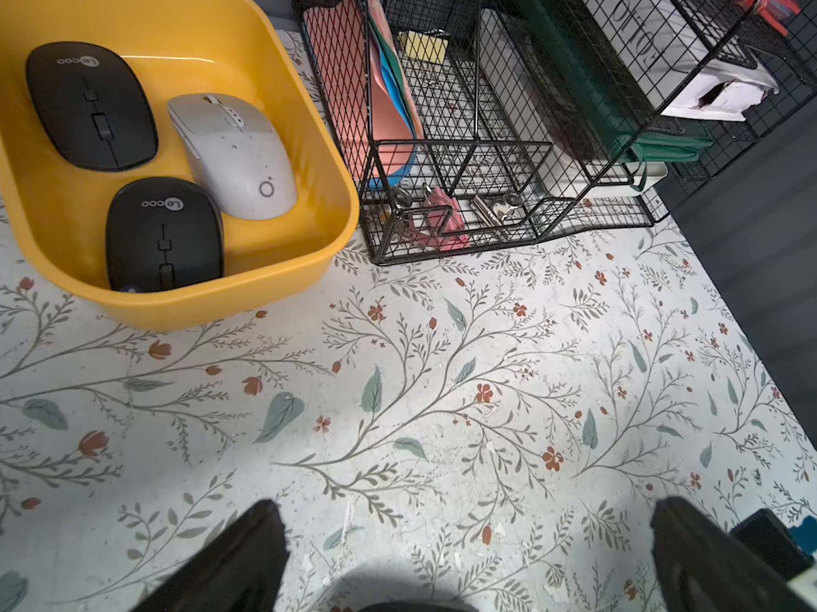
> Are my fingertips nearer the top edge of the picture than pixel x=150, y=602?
yes
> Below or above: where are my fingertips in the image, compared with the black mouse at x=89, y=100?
below
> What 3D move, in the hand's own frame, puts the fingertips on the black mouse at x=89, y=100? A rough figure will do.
left by 0.24 m, then up by 0.08 m, then forward by 0.21 m
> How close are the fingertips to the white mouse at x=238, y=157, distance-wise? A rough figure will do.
0.27 m
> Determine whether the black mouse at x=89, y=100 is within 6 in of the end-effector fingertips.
no
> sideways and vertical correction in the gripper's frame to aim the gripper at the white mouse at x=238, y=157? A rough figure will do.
left by 0.16 m, then up by 0.05 m
